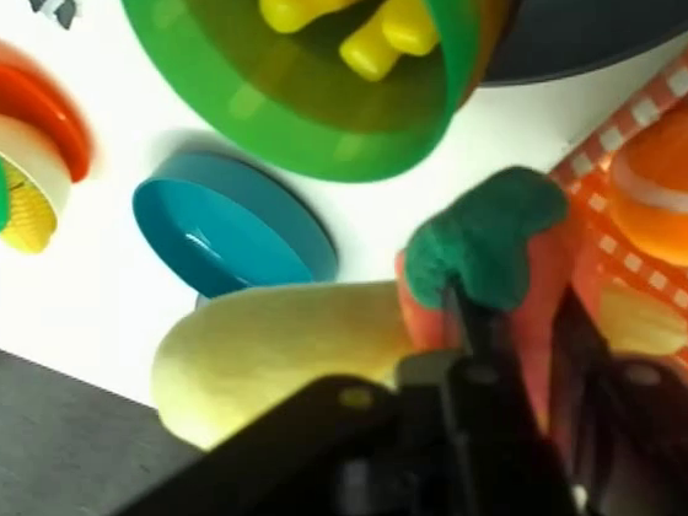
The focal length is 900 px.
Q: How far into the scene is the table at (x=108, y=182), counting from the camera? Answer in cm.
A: 52 cm
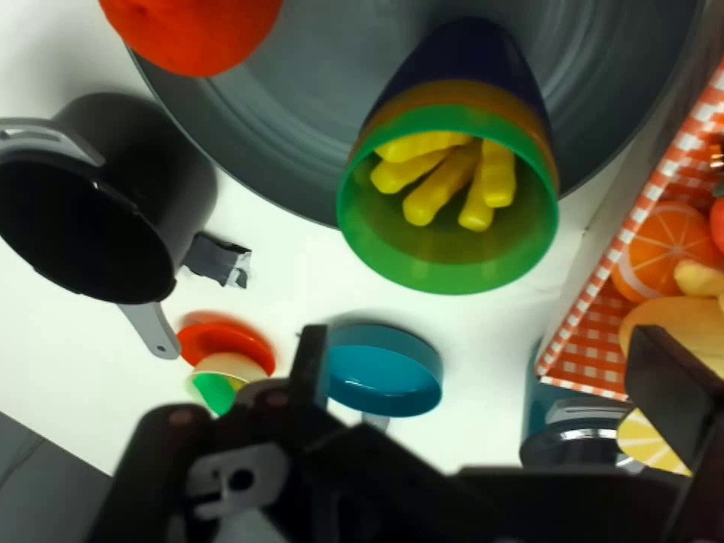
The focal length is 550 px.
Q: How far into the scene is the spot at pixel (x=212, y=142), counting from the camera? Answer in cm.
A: 30 cm
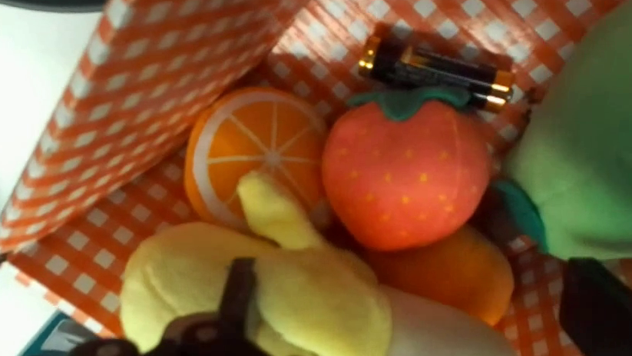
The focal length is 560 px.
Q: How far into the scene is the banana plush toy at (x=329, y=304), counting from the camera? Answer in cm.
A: 15 cm
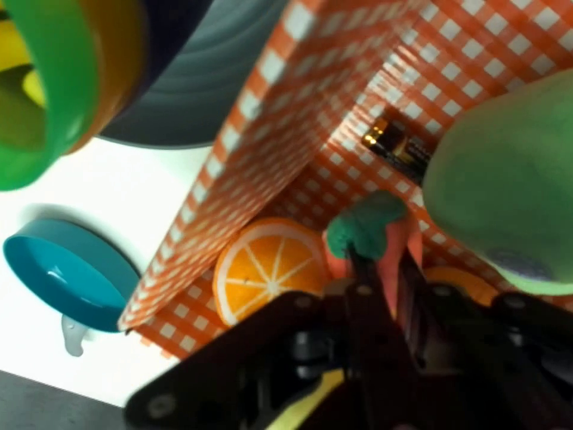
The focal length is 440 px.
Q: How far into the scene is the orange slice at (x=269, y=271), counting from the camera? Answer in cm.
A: 17 cm
